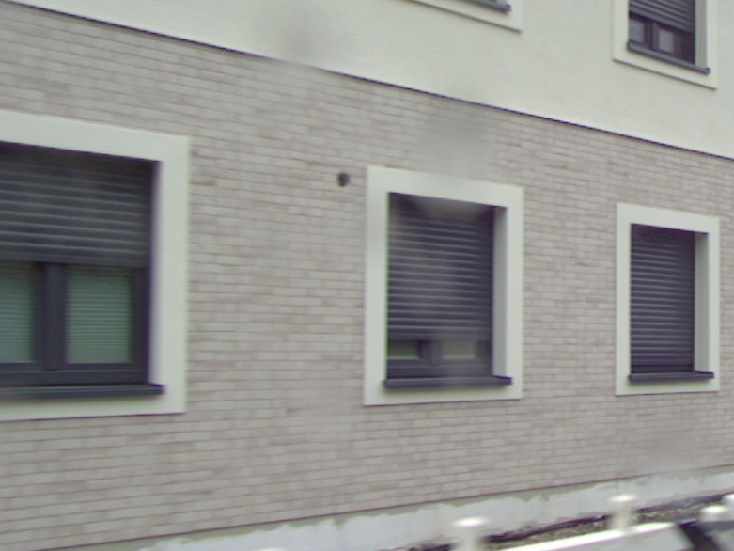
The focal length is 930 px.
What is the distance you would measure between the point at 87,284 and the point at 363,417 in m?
1.94

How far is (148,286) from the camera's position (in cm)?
617

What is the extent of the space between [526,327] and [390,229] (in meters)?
1.46

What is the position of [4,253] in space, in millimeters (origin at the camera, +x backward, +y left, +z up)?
(-5785, 1987, 109)

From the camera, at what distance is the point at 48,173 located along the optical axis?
233 inches

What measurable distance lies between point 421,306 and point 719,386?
342 centimetres

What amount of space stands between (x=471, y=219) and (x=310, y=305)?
5.24 feet

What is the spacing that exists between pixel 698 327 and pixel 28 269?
5852 mm

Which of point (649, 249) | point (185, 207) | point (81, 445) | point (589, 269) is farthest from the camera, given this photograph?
point (649, 249)

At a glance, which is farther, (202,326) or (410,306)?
(410,306)

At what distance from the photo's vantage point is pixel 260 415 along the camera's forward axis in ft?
20.6

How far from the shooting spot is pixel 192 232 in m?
6.14

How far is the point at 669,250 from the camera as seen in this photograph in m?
8.52

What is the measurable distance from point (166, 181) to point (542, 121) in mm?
3108

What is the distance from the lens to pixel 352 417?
6.60 m

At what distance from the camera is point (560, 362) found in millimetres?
7591

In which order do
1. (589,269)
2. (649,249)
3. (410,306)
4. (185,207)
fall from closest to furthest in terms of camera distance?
(185,207)
(410,306)
(589,269)
(649,249)

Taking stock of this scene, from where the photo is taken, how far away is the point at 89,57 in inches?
233

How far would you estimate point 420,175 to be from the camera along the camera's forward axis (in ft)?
22.9

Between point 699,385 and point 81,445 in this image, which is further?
point 699,385

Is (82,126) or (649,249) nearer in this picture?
(82,126)

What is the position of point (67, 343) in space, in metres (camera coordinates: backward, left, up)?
(-5.97, 1.72, -0.40)

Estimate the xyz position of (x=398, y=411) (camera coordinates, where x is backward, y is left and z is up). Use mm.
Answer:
(-6789, -243, -941)
